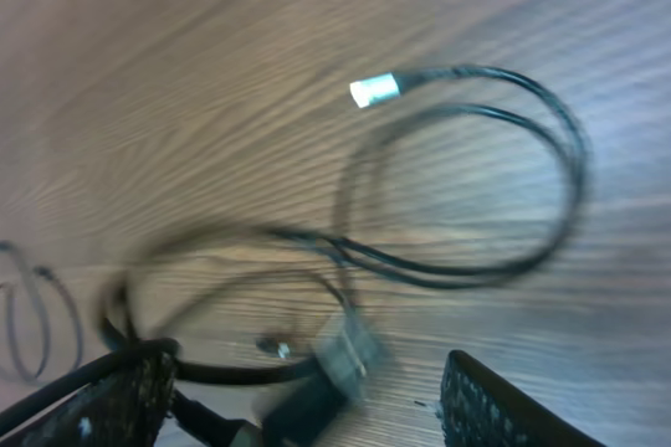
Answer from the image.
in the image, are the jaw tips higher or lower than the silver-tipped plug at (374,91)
lower
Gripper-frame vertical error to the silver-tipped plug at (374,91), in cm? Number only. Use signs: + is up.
3.9
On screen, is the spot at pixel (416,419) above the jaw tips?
no
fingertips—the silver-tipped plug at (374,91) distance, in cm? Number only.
21.5
